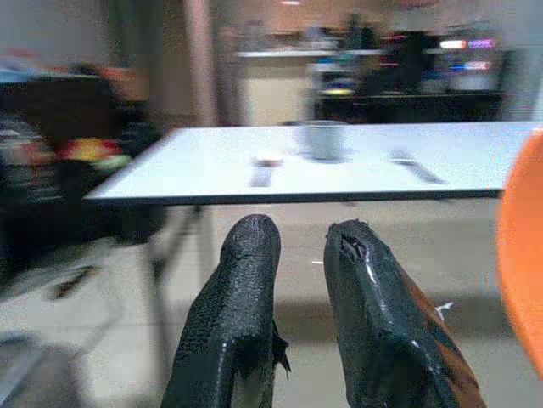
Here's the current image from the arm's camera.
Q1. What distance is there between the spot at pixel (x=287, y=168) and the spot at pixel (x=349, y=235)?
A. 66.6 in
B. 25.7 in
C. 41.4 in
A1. B

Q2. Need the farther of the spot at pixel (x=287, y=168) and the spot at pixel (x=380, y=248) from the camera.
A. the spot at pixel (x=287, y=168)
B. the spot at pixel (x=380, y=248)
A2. A

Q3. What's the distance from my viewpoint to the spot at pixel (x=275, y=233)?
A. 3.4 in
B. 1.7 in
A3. A

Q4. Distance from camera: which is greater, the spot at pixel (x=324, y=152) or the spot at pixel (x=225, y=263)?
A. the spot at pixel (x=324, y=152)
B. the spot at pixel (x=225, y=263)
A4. A

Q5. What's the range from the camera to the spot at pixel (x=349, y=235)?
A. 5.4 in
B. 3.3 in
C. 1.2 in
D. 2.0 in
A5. B

